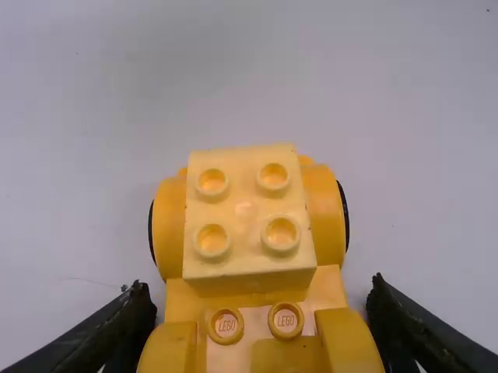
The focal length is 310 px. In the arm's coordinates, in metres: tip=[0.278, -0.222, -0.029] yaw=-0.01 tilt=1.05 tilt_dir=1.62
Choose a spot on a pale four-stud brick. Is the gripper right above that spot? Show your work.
Pale four-stud brick: at (245, 208)
Spot straight below the gripper: (257, 299)
Error right in the image ≈ 0.000 m
Error up in the image ≈ 0.016 m
Image right, in the arm's axes = (cos(yaw), sin(yaw)) = (cos(-0.01), sin(-0.01)) = (1.000, -0.010)
Image up, in the arm's axes = (-sin(yaw), cos(yaw)) = (0.010, 1.000)
Move = error right × image right + error up × image up = 0.000 × (1.000, -0.010) + 0.016 × (0.010, 1.000) = (0.000, 0.016) m
Goal = tip + move = (0.278, -0.222) + (0.000, 0.016) = (0.278, -0.206) m
Length of the move = √(0.000² + 0.016²) = 0.016 m
Lined up (within 0.02 m)? 0.016 < 0.02, so yes
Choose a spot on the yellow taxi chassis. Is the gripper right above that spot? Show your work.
Yellow taxi chassis: at (326, 210)
Spot straight below the gripper: (257, 299)
Error right in the image ≈ 0.022 m
Error up in the image ≈ 0.020 m
Image right, in the arm's axes = (cos(yaw), sin(yaw)) = (cos(-0.01), sin(-0.01)) = (1.000, -0.010)
Image up, in the arm's axes = (-sin(yaw), cos(yaw)) = (0.010, 1.000)
Move = error right × image right + error up × image up = 0.022 × (1.000, -0.010) + 0.020 × (0.010, 1.000) = (0.022, 0.020) m
Goal = tip + move = (0.278, -0.222) + (0.022, 0.020) = (0.300, -0.202) m
Length of the move = √(0.022² + 0.020²) = 0.030 m
Lined up (within 0.02 m)? 0.030 ≥ 0.02, so no
